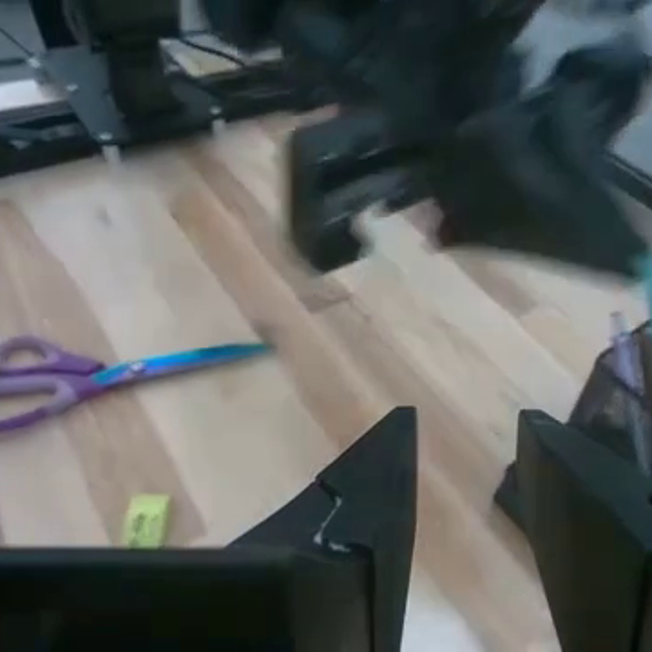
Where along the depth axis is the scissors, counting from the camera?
37 centimetres.
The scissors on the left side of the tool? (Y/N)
Y.
